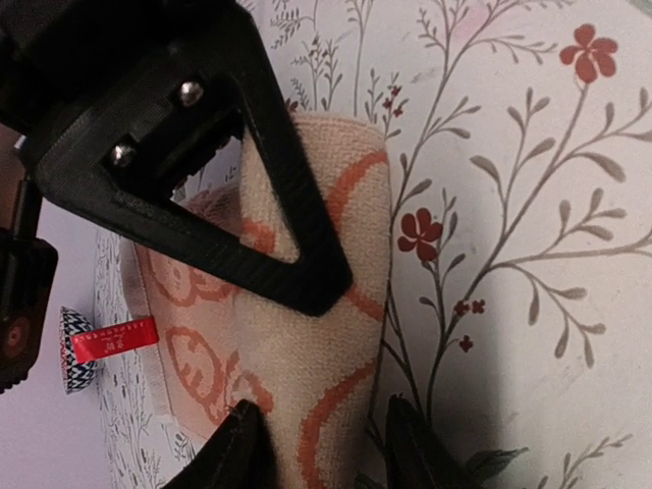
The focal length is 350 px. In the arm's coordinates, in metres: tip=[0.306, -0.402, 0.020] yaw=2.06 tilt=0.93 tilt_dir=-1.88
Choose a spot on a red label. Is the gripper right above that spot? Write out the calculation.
Red label: pixel (107, 341)
Where the gripper would land: (324, 415)
Offset right in the image ≈ -0.120 m
Offset up in the image ≈ 0.009 m
Image right, in the arm's axes = (cos(yaw), sin(yaw)) = (cos(2.06), sin(2.06)) = (-0.470, 0.883)
Image up, in the arm's axes = (-sin(yaw), cos(yaw)) = (-0.883, -0.470)
Move = offset right × image right + offset up × image up = -0.120 × (-0.470, 0.883) + 0.009 × (-0.883, -0.470) = (0.048, -0.110) m
Goal = tip + move = (0.306, -0.402) + (0.048, -0.110) = (0.354, -0.512) m
Distance to move = √(0.048² + (-0.110)²) = 0.120 m
Lined up (within 0.02 m)? 0.120 ≥ 0.02, so no
